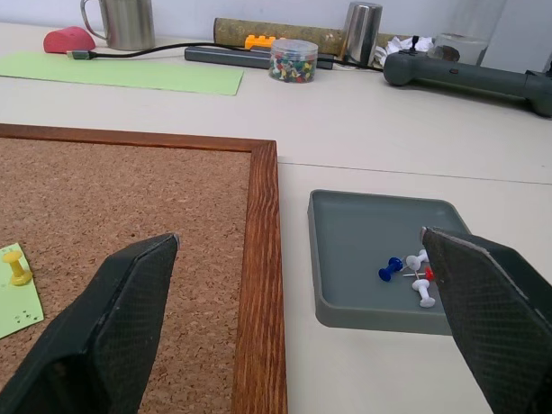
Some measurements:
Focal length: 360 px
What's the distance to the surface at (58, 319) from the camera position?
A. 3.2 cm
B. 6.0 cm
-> B. 6.0 cm
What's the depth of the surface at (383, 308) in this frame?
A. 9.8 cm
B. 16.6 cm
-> B. 16.6 cm
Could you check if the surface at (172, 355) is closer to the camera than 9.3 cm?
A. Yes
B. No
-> B. No
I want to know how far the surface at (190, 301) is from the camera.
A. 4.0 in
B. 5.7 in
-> B. 5.7 in
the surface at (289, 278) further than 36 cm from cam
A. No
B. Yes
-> A. No
